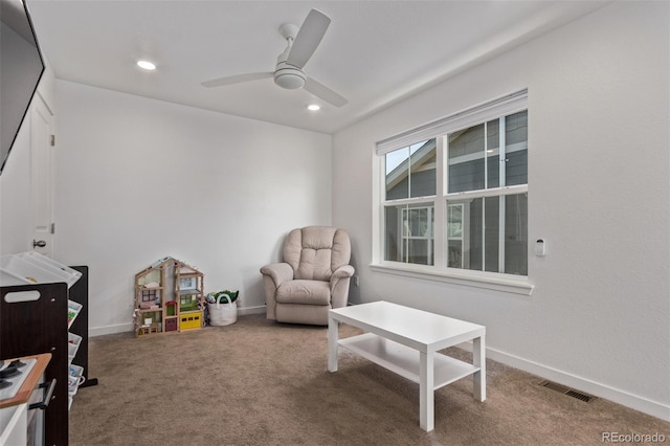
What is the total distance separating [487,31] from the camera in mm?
2465

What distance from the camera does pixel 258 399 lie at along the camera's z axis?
2100 millimetres

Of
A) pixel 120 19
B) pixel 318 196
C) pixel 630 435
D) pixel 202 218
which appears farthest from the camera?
pixel 318 196

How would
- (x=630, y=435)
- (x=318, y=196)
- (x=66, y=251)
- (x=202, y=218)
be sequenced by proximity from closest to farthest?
(x=630, y=435) < (x=66, y=251) < (x=202, y=218) < (x=318, y=196)

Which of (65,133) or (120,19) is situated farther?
(65,133)

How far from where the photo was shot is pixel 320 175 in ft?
16.1

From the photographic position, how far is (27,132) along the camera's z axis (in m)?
2.38

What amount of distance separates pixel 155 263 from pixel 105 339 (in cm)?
85

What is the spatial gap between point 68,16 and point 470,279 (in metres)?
3.63

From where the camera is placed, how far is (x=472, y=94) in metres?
2.95

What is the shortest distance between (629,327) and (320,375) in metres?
2.00

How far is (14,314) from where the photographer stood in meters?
1.38

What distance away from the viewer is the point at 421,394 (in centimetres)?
180

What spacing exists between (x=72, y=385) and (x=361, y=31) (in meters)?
2.97

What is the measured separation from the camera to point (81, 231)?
3.33m

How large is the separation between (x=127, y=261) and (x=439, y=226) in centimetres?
330

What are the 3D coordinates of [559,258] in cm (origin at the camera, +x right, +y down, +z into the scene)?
(160, 25, 236)

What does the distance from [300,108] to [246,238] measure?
1.75 m

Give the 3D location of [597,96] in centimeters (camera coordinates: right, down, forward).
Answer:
(173, -83, 219)

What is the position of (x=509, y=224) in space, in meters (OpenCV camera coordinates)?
(1.47, 0.01, 2.79)

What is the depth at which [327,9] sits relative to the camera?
2.20m

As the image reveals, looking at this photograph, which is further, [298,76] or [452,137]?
[452,137]

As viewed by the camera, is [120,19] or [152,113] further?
[152,113]
